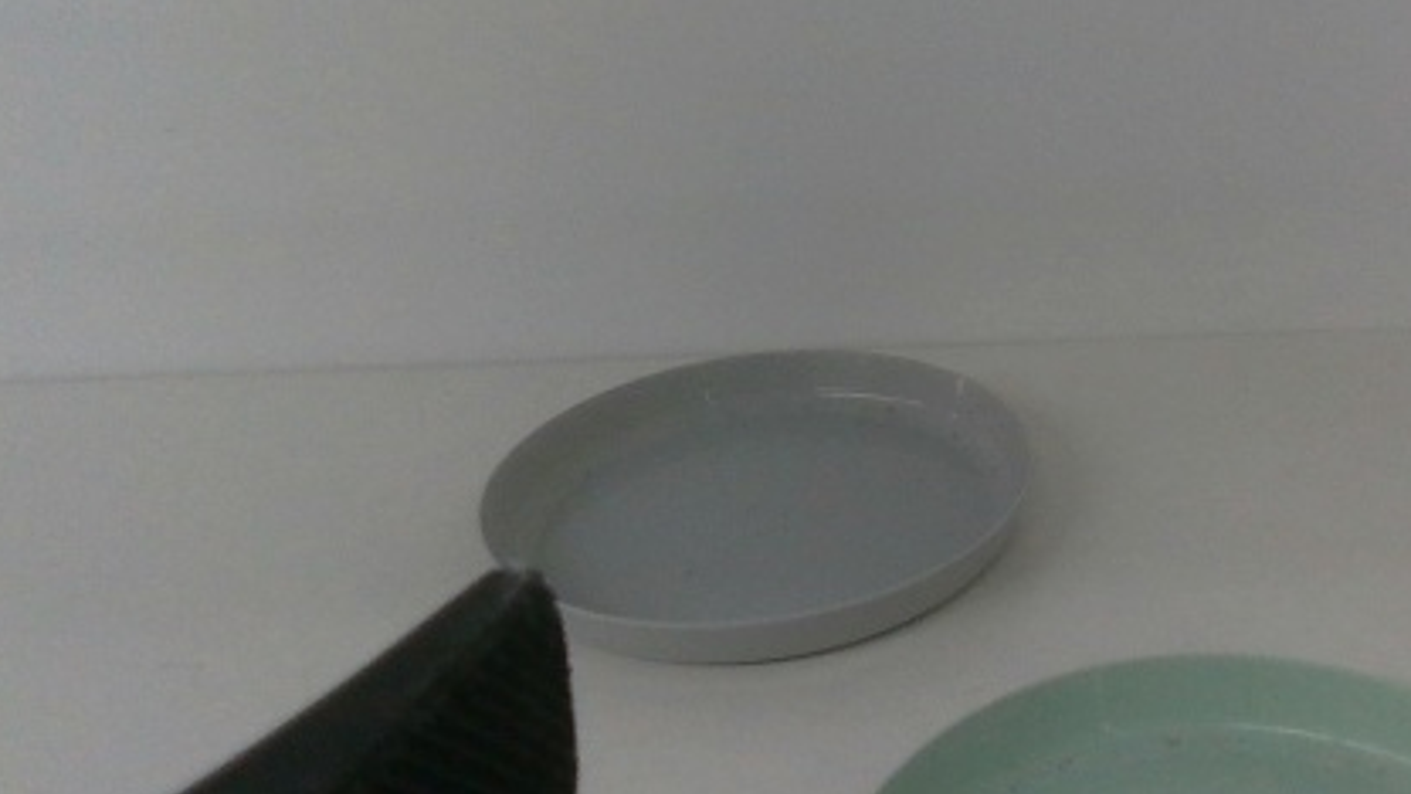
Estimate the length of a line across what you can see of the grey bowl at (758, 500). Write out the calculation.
Physical size ≈ 18.6 cm
Opposite edges: (486, 547), (1033, 469)
Size in pixels = √((1033 − 486)² + (547 − 469)²) = 553 px
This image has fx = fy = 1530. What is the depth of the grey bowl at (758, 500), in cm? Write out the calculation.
Distance from the camera = focal length × physical size ÷ size in pixels = 1530 × 18.6 ÷ 553 = 51.5 cm
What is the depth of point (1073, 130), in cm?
62.2
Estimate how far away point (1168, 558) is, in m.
0.497
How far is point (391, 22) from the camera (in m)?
0.606
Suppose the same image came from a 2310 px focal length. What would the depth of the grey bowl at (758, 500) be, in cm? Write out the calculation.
Distance from the camera = focal length × physical size ÷ size in pixels = 2310 × 18.6 ÷ 553 = 77.7 cm
